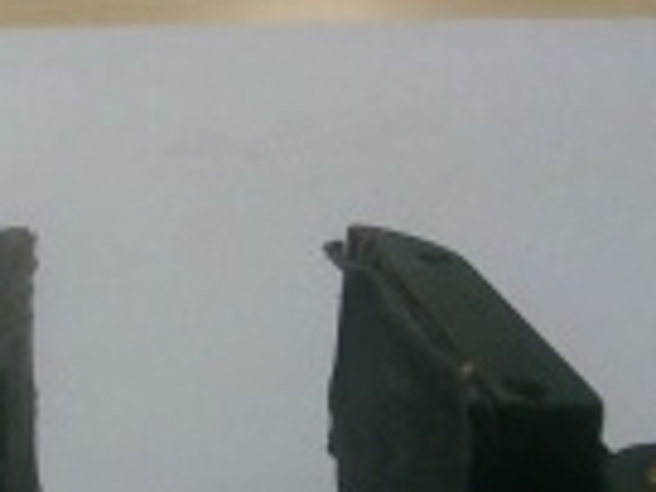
1. Estimate depth: the point at x=648, y=383. (Unit: inches)
It's roughly 9.9 inches from the lens.
2. Give the 3D distance separating the point at x=123, y=378 and the point at x=648, y=383. (Unit: inches)
Around 4.6 inches.
3. Which is more close to camera, the point at x=31, y=94 or the point at x=123, y=378?
The point at x=123, y=378 is closest.
4. I want to know how far the point at x=113, y=185 is from the camera. (Unit: inches)
The depth is 12.4 inches.
5. From where this photo was taken, how far away is the point at x=320, y=123 in inches?
The point at x=320, y=123 sits about 13.4 inches away.
6. Does the point at x=190, y=465 fall at a range of less than 5 inches from the camera? Answer yes or no.
No
7. Find the distance between the point at x=320, y=123 and the point at x=113, y=185. (Unit: inches)
My estimate is 2.8 inches.
